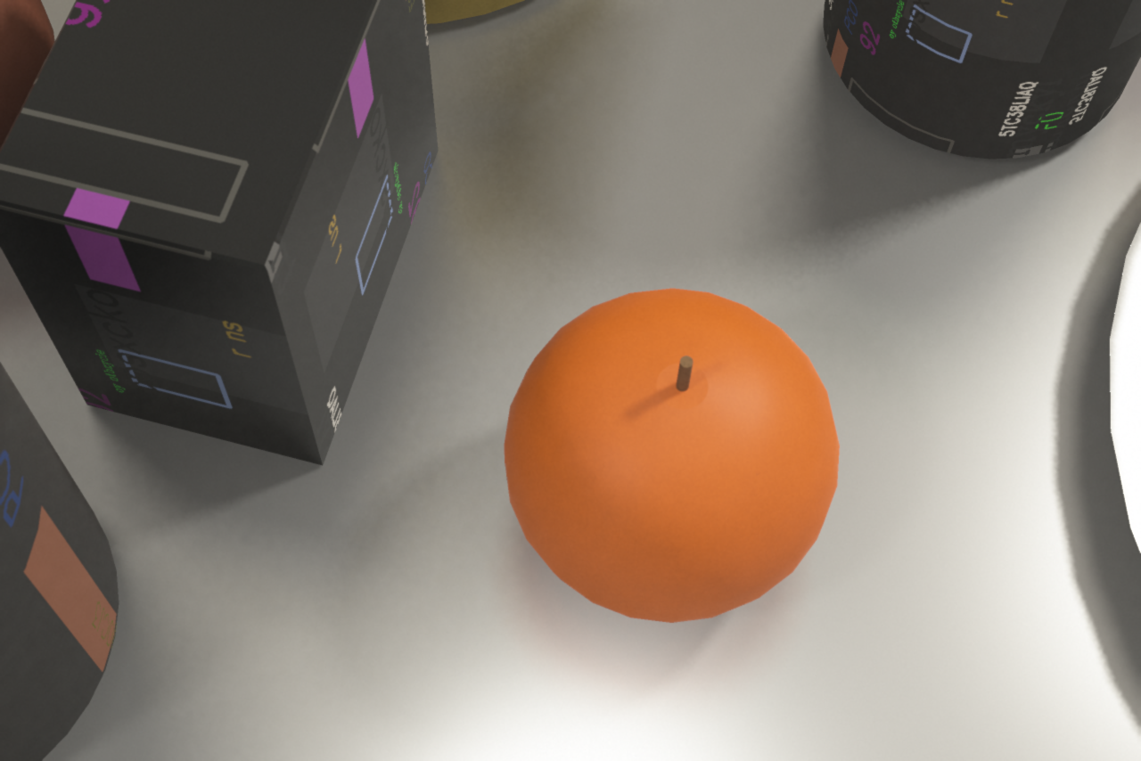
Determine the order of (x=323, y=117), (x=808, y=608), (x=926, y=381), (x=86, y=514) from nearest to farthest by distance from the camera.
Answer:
1. (x=323, y=117)
2. (x=86, y=514)
3. (x=808, y=608)
4. (x=926, y=381)

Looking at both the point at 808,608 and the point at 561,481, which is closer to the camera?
the point at 561,481

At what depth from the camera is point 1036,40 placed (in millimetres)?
375

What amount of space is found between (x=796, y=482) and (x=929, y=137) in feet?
0.419

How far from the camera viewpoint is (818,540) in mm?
377

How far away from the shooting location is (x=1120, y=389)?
379 mm

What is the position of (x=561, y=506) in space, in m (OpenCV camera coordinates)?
(-0.002, 0.024, 0.327)

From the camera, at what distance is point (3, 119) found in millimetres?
379

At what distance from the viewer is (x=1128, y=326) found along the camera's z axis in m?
0.387

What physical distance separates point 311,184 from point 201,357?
51mm

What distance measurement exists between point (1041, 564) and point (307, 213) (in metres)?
0.180

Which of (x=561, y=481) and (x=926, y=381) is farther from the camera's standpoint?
(x=926, y=381)

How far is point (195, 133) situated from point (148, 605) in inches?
4.35

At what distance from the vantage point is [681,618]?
34.0cm

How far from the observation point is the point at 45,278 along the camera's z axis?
333 mm

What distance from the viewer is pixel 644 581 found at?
0.327 metres

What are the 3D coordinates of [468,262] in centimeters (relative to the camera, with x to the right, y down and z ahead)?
(-2.5, -2.9, 40.8)

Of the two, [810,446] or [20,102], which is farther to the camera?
[20,102]

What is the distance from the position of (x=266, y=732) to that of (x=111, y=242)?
0.365 feet

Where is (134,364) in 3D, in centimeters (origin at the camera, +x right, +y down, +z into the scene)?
(-9.3, -0.3, 36.0)

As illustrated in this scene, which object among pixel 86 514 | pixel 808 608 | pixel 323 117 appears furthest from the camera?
pixel 808 608

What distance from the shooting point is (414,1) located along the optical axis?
14.21 inches
